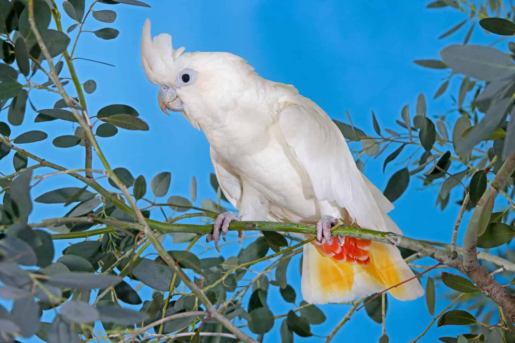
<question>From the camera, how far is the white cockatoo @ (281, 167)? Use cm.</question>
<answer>around 62.6 cm</answer>
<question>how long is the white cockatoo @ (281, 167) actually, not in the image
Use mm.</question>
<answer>around 320 mm</answer>
